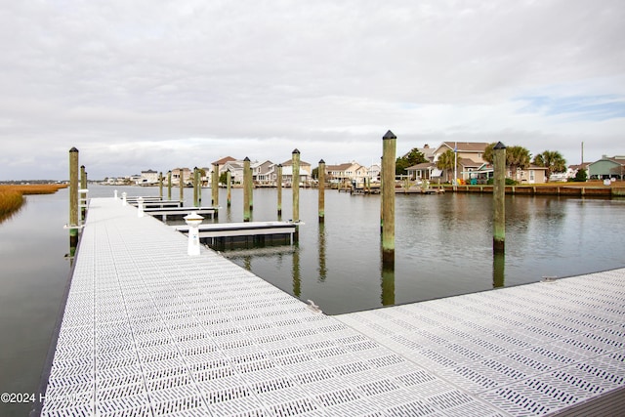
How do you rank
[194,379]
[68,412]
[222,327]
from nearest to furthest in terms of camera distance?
[68,412]
[194,379]
[222,327]

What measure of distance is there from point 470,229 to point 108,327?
62.7 ft

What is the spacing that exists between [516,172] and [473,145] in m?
11.5

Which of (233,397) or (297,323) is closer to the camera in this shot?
(233,397)

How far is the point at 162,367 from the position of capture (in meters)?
4.17

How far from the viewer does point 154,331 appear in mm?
5168

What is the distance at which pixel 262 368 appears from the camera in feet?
13.6

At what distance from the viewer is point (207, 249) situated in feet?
36.8

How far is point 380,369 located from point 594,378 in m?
2.01

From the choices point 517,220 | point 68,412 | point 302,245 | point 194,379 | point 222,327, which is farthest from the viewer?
point 517,220

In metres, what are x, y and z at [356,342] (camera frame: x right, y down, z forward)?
(0.51, 1.53, 4.84)

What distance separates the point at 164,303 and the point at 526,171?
246ft

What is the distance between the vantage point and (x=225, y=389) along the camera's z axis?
147 inches

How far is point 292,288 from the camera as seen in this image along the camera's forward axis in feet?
35.3

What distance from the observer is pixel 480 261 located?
44.9 ft

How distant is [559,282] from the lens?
7965mm

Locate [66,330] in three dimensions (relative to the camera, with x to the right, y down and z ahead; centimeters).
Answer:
(-295, 147, 507)

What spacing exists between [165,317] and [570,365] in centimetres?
482

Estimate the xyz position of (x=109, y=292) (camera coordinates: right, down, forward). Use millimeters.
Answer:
(-3276, 1358, 6820)

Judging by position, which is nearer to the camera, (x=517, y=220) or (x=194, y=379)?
(x=194, y=379)

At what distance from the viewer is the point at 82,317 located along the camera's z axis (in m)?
5.57

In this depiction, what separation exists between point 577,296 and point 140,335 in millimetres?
6742

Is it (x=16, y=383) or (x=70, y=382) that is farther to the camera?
(x=16, y=383)
